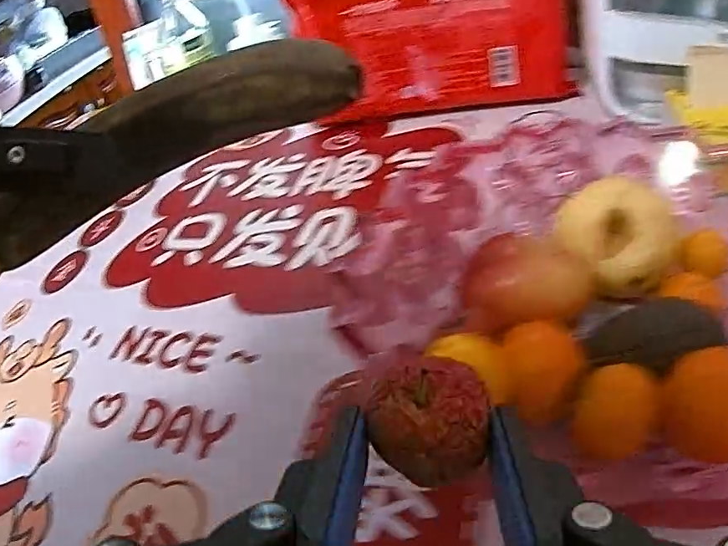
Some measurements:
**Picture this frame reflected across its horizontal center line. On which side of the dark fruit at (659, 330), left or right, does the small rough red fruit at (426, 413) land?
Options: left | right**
left

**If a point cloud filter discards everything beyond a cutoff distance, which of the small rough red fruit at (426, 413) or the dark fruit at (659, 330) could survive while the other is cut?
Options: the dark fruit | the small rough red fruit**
the small rough red fruit

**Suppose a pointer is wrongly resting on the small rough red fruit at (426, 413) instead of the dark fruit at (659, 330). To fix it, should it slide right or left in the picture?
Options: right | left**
right

